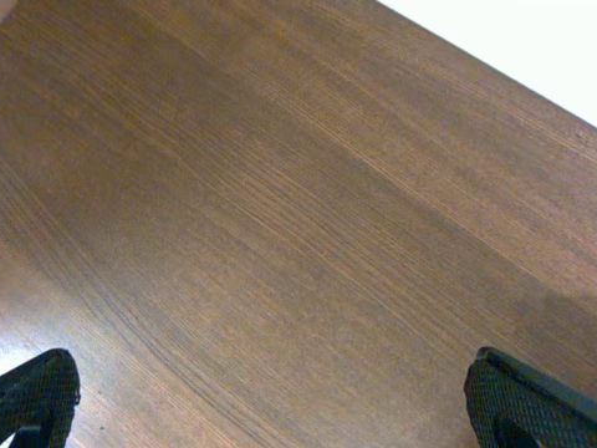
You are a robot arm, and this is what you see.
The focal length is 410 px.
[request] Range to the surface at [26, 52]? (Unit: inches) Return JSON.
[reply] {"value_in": 16.9}
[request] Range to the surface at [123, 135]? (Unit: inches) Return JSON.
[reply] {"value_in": 16.1}
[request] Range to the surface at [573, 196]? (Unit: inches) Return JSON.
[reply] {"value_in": 14.9}
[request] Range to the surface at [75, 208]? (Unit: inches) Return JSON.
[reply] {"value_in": 15.8}
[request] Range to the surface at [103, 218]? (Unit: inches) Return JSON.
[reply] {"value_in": 15.7}
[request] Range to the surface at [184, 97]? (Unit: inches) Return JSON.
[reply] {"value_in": 16.2}
